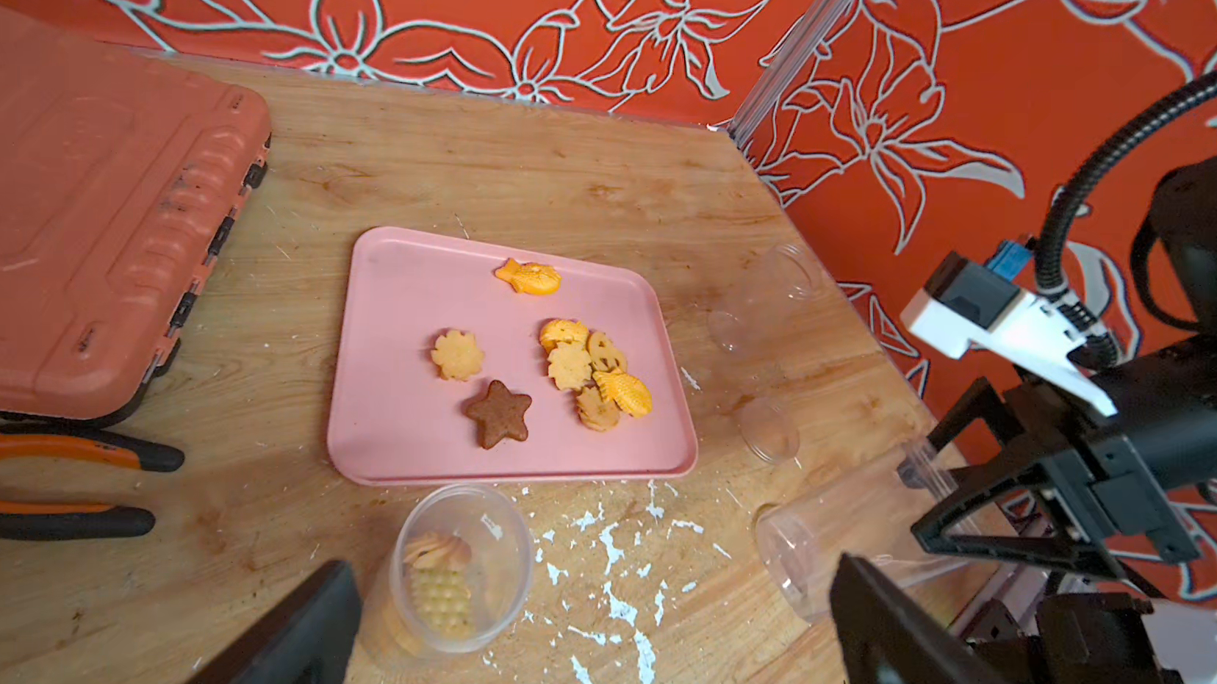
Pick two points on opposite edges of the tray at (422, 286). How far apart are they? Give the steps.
Actual size ≈ 31.3 cm
Edges: (338, 356), (671, 351)
Apparent size = √((671 - 338)² + (356 - 351)²) = 333 px
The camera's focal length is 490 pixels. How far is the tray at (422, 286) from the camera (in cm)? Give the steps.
Distance from the camera = focal length · actual size / apparent size = 490 · 31.3 / 333 = 46.1 cm
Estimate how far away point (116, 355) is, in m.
0.27
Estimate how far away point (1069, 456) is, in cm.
23.7
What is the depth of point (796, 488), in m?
0.50
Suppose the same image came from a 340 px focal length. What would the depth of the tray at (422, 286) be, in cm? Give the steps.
Distance from the camera = focal length · actual size / apparent size = 340 · 31.3 / 333 = 32.0 cm
